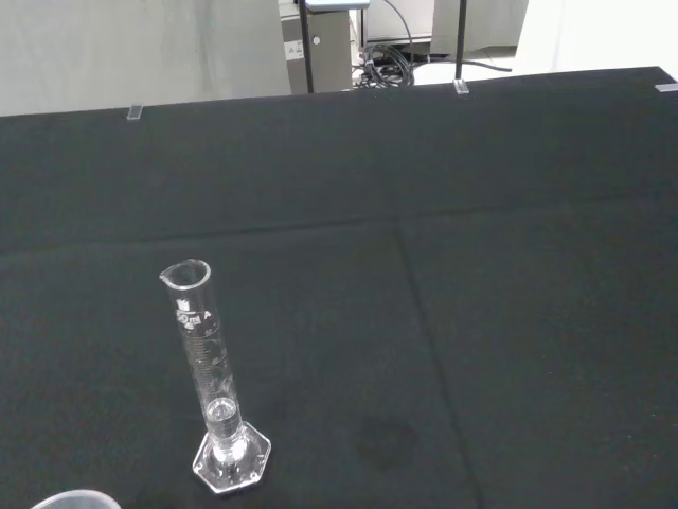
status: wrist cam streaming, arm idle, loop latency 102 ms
[request] How far away from the viewer does the surface at [339, 450] sit in cm? Reply in plain English.
[reply] I'd say 52.4 cm.
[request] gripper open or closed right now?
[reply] Can't tell, no jaws visible
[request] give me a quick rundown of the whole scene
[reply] A clear graduated cylinder stands on a surface covered with black cloth, and a pale rounded rim pokes in at the bottom left. Behind the cloth there are grey panels, dark poles and a coil of dark cable.
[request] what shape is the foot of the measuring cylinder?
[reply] Its foot is hexagonal.
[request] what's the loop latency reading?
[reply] 102 ms
